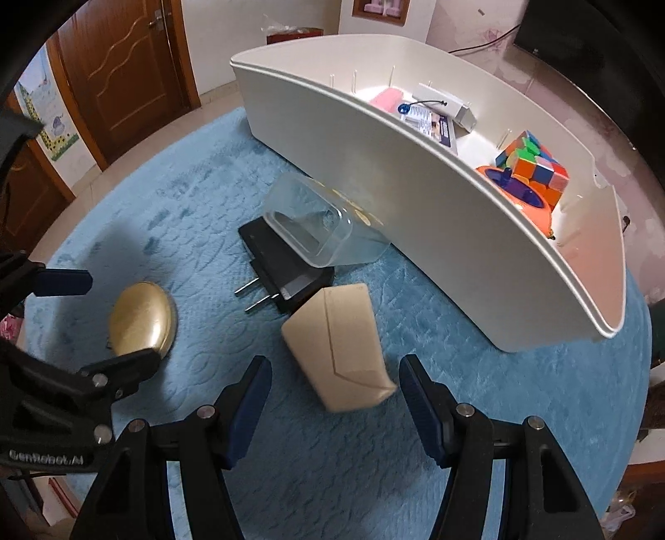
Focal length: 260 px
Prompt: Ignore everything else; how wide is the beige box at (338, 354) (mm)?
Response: 37

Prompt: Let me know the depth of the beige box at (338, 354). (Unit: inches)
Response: 4

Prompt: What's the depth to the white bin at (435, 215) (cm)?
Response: 11

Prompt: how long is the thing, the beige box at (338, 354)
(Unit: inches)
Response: 2

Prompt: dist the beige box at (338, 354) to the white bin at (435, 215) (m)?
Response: 0.08

